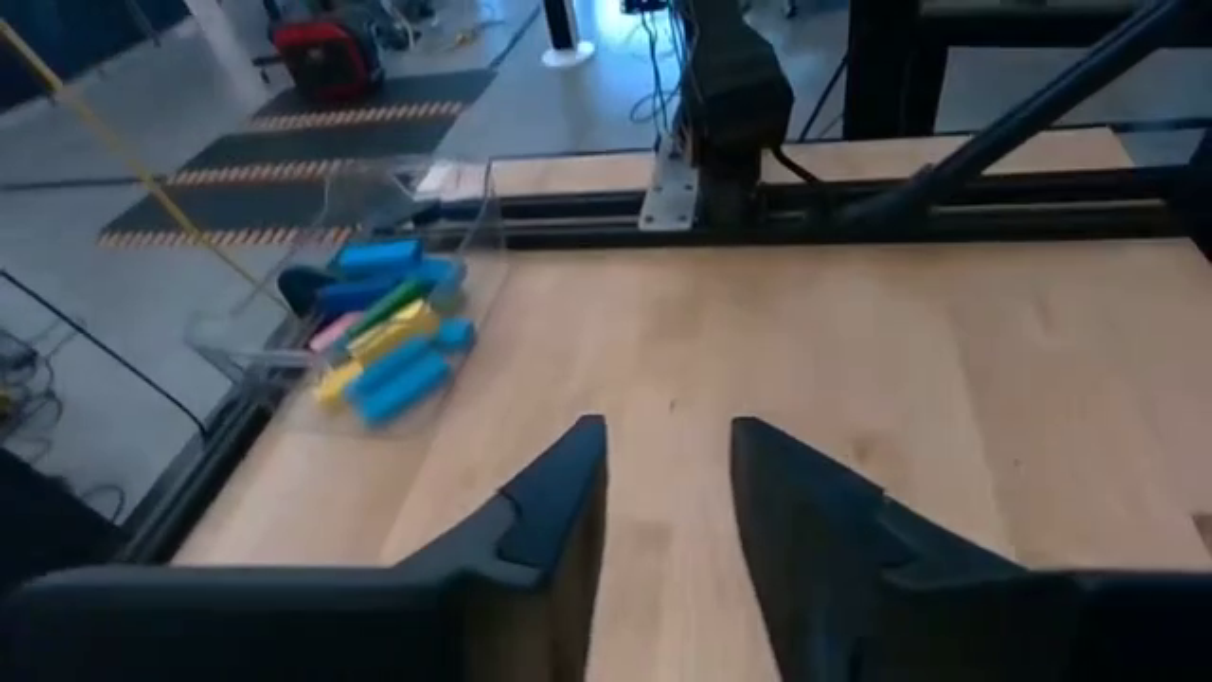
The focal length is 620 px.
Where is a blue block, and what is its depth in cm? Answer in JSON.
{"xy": [381, 406], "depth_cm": 47.3}
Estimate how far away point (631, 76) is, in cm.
298.3
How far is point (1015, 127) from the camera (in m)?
0.450
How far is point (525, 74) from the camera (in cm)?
322.7
